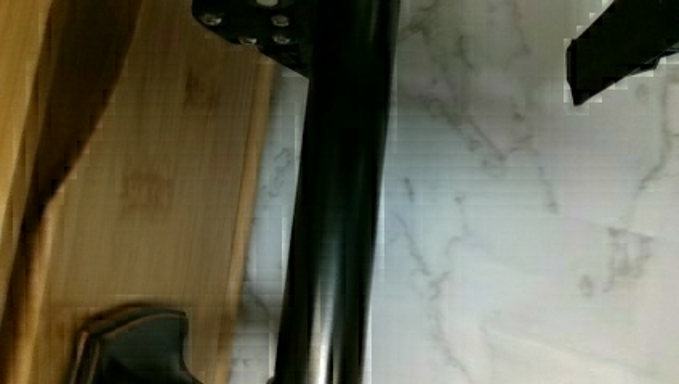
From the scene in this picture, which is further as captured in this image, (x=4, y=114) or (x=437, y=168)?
(x=437, y=168)

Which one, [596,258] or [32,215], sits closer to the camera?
[32,215]

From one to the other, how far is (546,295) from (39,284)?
0.172 metres

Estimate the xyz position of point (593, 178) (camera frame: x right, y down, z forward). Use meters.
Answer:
(0.098, -0.003, 0.198)

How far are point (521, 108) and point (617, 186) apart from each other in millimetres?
48

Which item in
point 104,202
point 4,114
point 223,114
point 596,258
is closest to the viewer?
point 4,114

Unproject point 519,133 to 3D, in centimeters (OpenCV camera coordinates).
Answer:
(7.1, -2.2, 20.5)

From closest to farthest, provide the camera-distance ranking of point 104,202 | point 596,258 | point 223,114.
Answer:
1. point 104,202
2. point 223,114
3. point 596,258

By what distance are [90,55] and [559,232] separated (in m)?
0.173

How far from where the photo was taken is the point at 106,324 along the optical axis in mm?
120

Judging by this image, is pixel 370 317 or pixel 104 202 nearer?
pixel 104 202

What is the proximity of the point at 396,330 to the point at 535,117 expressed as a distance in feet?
0.343

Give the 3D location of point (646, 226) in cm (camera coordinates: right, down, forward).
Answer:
(11.6, 1.5, 19.3)

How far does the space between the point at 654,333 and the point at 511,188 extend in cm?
7.5

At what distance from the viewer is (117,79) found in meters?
0.114

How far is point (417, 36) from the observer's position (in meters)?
0.217

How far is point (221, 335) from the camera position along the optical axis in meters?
0.189

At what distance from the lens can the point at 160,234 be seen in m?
0.141

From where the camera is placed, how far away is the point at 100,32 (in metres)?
0.106

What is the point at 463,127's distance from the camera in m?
0.209

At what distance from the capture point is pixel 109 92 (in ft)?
0.367

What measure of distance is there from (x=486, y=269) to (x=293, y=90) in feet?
0.369

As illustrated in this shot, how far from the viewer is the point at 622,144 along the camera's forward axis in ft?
0.650
